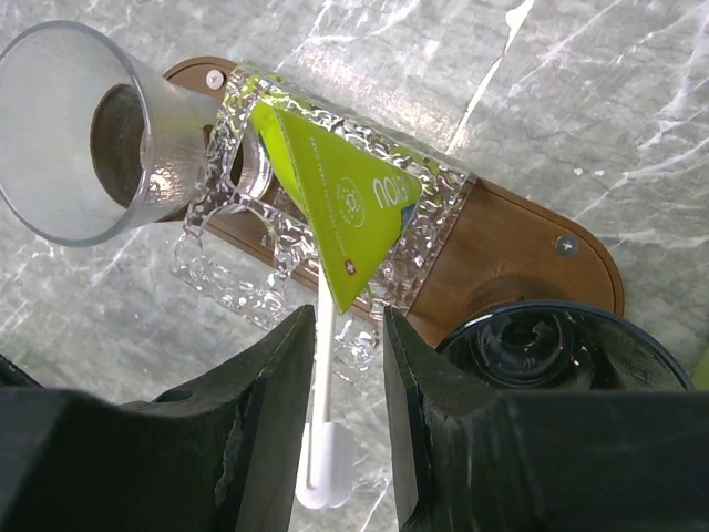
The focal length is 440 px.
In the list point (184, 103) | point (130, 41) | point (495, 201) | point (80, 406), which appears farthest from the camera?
point (130, 41)

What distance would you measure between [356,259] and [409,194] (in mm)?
50

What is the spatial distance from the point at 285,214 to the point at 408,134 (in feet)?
0.388

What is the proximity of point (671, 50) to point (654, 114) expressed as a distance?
0.103 ft

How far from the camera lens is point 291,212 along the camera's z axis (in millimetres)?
175

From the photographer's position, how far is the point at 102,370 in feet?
1.178

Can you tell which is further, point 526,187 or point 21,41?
point 526,187

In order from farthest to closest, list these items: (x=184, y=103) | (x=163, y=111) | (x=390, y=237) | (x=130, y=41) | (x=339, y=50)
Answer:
1. (x=130, y=41)
2. (x=339, y=50)
3. (x=184, y=103)
4. (x=163, y=111)
5. (x=390, y=237)

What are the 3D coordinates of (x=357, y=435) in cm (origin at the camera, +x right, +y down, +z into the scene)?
(-0.4, 11.8, 30.0)

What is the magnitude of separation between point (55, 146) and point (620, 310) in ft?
0.922

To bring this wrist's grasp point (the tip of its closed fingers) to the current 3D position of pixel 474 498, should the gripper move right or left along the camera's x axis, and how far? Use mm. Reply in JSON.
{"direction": "right", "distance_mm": 17}

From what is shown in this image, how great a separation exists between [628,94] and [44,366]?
0.479 m

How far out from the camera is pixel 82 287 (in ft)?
1.155

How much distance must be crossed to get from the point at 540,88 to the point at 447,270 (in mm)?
113

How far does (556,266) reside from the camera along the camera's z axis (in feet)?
0.735

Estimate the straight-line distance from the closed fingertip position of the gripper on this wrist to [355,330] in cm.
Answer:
2.8

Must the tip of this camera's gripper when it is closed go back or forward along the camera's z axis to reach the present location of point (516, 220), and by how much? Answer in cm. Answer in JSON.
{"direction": "forward", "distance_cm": 7.7}

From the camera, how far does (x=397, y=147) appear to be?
158 millimetres

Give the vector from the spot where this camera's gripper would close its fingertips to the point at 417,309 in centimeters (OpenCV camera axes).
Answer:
(3.6, 0.8, 10.0)

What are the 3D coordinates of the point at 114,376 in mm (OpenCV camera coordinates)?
(-204, 93, 356)

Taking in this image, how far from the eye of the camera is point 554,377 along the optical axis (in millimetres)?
225

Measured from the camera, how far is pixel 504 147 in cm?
24.8

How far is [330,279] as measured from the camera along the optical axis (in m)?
0.094

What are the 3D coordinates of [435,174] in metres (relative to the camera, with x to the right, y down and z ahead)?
(0.026, -0.032, 0.154)

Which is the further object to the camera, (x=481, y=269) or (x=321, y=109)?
(x=481, y=269)

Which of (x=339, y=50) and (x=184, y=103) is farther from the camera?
(x=339, y=50)

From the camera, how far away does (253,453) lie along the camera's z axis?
7.6cm
